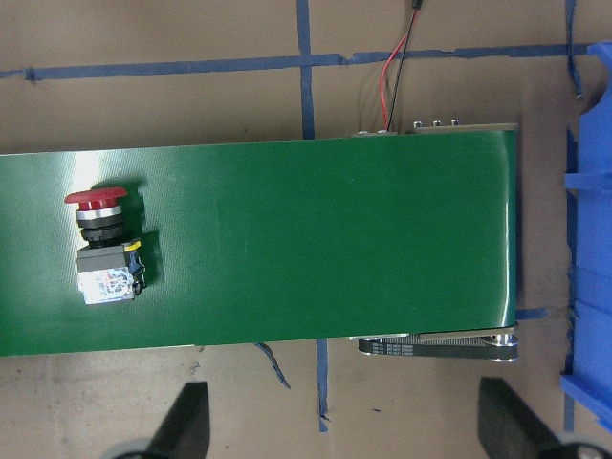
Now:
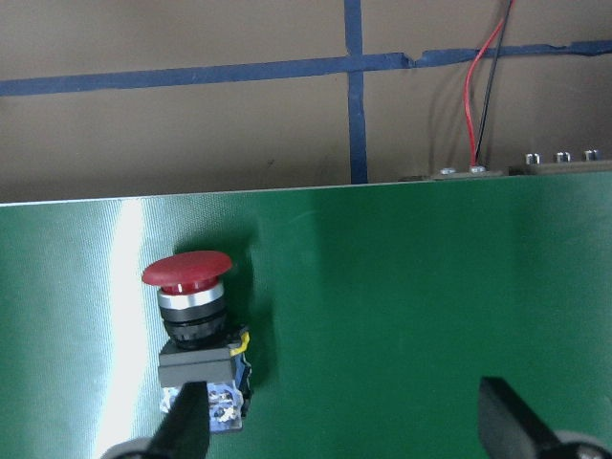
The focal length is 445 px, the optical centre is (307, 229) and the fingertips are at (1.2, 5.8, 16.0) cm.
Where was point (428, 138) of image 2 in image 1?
[357, 113]
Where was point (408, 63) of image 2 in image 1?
[342, 61]
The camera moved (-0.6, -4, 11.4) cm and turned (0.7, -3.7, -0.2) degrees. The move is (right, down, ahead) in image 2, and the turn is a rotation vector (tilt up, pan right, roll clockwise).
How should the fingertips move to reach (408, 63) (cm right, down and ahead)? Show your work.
Match in image 1: (342, 61)
Lens distortion: small
With the camera's turn undone = (342, 61) rotated by (-0.7, 3.7, 0.2) degrees = (371, 66)
Disparity in x = 371 - 408 = -37 px
Pixels from centre = 371 - 307 = 64 px
Depth = (focal length × move right - pixels from centre × move ahead) / disparity = (445 × (-0.6) - 64 × 11.4) / (-37) = (-267 - 729.6) / (-37) = -996.6 / (-37) = 26.9 cm
Right of the camera = (x - centre x) × depth / focal length = (408 - 307) × 26.9 / 445 = 6.1 cm
Down from the camera = (y - centre y) × depth / focal length = (63 - 229) × 26.9 / 445 = -10.0 cm
Offset = (right, down, depth) - fingertips = (6.1, -10.0, 26.9) - (1.2, 5.8, 16.0) = (4.9, -15.8, 10.9) cm
Between the fingers? no
